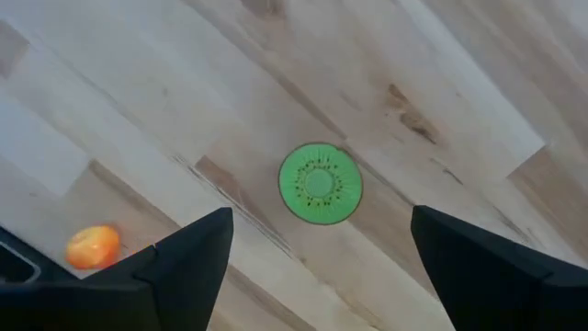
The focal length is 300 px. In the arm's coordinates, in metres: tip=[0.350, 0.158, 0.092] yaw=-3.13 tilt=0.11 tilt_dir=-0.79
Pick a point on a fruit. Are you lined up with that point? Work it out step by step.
Fruit: at (322, 188)
Spot straight below the gripper: (326, 165)
Error right in the picture ~ -0.002 m
Error up in the picture ~ -0.012 m
Picture right, in the arm's axes = (cos(yaw), sin(yaw)) = (cos(-3.13), sin(-3.13)) = (-1.000, -0.012)
Picture up, in the arm's axes = (-sin(yaw), cos(yaw)) = (0.012, -1.000)
Move = error right * picture right + error up * picture up = -0.002 * (-1.000, -0.012) + (-0.012) * (0.012, -1.000) = (0.002, 0.012) m
Target = tip + move = (0.350, 0.158) + (0.002, 0.012) = (0.352, 0.170) m
Distance to move = sqrt(0.002**2 + 0.012**2) = 0.012 m
Lined up (within 0.02 m)? 0.012 < 0.02, so yes
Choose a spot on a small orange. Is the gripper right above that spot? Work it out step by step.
Small orange: at (93, 251)
Spot straight below the gripper: (326, 165)
Error right in the picture ~ -0.156 m
Error up in the picture ~ -0.062 m
Picture right, in the arm's axes = (cos(yaw), sin(yaw)) = (cos(-3.13), sin(-3.13)) = (-1.000, -0.012)
Picture up, in the arm's axes = (-sin(yaw), cos(yaw)) = (0.012, -1.000)
Move = error right * picture right + error up * picture up = -0.156 * (-1.000, -0.012) + (-0.062) * (0.012, -1.000) = (0.155, 0.064) m
Target = tip + move = (0.350, 0.158) + (0.155, 0.064) = (0.505, 0.222) m
Distance to move = sqrt(0.155**2 + 0.064**2) = 0.168 m
Lined up (within 0.02 m)? 0.168 >= 0.02, so no
